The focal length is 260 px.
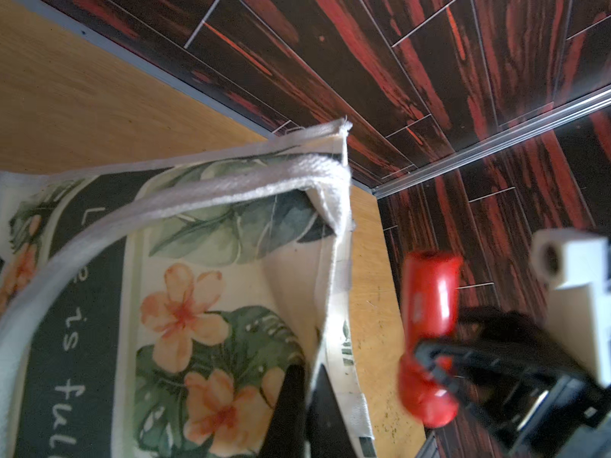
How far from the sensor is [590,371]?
0.495 ft

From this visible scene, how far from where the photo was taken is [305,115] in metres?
0.524

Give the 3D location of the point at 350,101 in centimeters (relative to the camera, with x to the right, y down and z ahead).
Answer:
(8.9, -23.5, 50.8)

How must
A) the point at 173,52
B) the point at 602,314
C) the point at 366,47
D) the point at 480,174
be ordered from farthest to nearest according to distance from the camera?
the point at 480,174 > the point at 366,47 > the point at 173,52 > the point at 602,314

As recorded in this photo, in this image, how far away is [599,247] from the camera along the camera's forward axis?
155 millimetres

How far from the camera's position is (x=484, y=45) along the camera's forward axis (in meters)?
0.437

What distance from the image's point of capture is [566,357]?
160mm

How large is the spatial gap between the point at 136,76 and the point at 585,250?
1.633 ft

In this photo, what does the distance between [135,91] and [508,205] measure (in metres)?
0.892

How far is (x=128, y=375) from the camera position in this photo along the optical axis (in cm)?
10.9

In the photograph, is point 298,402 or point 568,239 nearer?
point 298,402

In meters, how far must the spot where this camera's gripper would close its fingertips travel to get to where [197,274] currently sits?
0.061

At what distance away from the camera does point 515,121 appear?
0.680 meters

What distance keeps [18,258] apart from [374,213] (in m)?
0.870

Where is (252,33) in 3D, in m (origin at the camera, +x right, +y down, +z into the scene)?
(-0.074, -0.255, 0.356)

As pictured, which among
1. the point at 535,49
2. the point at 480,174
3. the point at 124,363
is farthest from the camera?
the point at 480,174

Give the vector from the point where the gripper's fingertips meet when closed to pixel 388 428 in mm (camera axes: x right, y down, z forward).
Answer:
(200, 394, 517)

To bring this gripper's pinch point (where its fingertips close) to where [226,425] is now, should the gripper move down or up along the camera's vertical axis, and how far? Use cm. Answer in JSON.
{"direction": "down", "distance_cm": 1.9}

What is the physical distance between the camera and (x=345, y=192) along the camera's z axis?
10.7 centimetres

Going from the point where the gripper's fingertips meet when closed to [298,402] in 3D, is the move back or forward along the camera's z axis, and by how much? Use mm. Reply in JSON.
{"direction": "back", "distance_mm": 26}

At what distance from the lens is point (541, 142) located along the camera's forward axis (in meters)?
0.700

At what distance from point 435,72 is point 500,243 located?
50.4 centimetres

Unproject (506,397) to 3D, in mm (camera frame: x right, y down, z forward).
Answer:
(125, 99, 163)

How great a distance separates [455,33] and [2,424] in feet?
1.975

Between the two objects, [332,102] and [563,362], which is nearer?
[563,362]

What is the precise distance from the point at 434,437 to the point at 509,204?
0.661m

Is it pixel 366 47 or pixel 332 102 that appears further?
pixel 332 102
